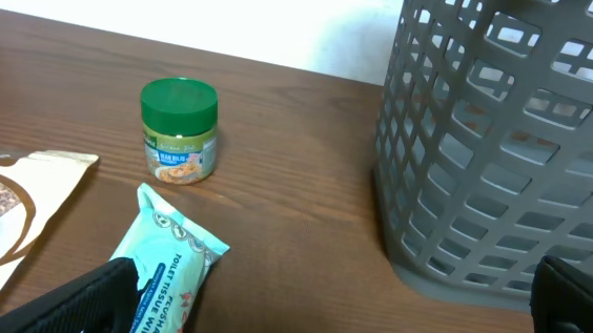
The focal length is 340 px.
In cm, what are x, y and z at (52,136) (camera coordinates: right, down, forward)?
(-25.5, -3.2, 35.7)

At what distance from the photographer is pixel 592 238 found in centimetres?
20.3

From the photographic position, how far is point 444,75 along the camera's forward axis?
0.197m

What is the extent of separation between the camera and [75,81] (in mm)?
445

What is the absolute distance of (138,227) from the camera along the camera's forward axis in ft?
0.717

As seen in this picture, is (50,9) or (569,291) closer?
(569,291)

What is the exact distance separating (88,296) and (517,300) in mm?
313

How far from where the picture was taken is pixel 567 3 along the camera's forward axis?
0.129 meters

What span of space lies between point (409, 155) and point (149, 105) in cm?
21.2

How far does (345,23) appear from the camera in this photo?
0.551m

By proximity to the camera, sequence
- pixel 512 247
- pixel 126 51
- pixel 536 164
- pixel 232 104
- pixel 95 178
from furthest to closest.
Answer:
pixel 126 51 → pixel 232 104 → pixel 95 178 → pixel 512 247 → pixel 536 164

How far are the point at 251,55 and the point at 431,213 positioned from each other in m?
0.463

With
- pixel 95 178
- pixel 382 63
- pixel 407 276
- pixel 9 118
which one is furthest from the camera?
pixel 382 63

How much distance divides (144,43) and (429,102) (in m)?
0.518

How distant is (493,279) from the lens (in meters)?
0.253

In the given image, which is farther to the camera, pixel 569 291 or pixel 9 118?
pixel 9 118

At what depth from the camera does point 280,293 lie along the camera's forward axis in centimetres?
26.7

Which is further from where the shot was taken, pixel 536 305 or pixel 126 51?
pixel 126 51

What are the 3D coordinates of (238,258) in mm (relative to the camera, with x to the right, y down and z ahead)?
(-48, 76, 284)

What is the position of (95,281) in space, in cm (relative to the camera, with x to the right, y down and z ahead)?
(-4.5, 2.5, 7.7)

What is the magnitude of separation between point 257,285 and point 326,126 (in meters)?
0.259

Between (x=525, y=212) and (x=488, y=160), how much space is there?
0.050 meters

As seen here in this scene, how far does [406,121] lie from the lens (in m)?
0.280
